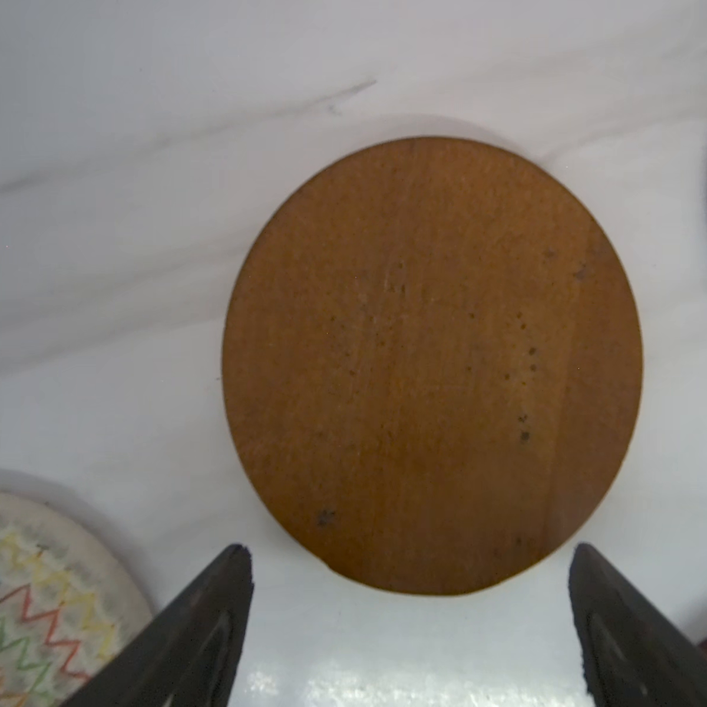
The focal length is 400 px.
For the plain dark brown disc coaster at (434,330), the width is 11 centimetres.
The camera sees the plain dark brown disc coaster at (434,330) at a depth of 10 centimetres.
